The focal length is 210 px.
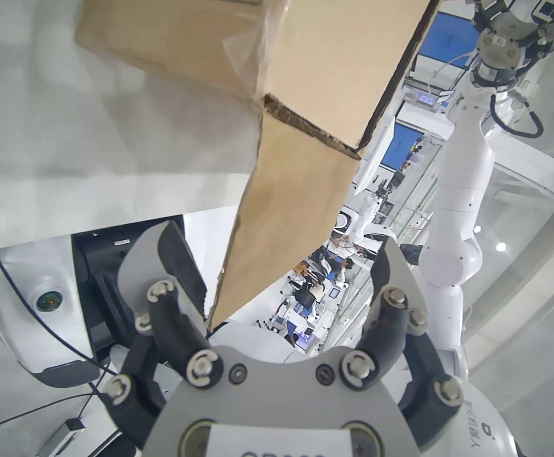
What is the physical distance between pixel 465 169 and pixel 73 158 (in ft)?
1.776

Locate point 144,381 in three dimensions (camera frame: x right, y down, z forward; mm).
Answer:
(-49, 54, 69)

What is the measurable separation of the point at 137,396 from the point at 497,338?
22.805 ft

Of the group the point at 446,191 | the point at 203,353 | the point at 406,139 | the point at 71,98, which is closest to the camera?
the point at 203,353

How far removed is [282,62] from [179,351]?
0.104 m

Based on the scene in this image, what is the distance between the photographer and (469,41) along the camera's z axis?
262.6 centimetres

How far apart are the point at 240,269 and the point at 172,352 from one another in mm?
57

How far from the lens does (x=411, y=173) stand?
499.9 centimetres

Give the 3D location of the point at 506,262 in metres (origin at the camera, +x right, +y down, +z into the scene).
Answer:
(5.318, 0.807, 4.464)

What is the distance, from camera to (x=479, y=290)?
4.697 m

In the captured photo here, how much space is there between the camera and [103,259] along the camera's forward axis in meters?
0.586

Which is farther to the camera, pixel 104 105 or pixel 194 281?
pixel 104 105

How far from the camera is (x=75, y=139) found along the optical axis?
152 millimetres

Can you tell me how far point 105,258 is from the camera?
59.0 cm

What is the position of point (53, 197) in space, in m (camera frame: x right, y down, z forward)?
(-0.188, -0.025, 0.157)

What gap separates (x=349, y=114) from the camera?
0.438ft

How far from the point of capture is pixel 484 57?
0.263 m

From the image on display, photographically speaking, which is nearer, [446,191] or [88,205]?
[88,205]

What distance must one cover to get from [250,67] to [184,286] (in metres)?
0.091

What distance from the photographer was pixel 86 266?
55.9cm

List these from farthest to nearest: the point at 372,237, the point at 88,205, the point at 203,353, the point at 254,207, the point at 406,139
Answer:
the point at 406,139
the point at 372,237
the point at 88,205
the point at 254,207
the point at 203,353

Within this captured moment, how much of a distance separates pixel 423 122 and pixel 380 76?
5.966 m
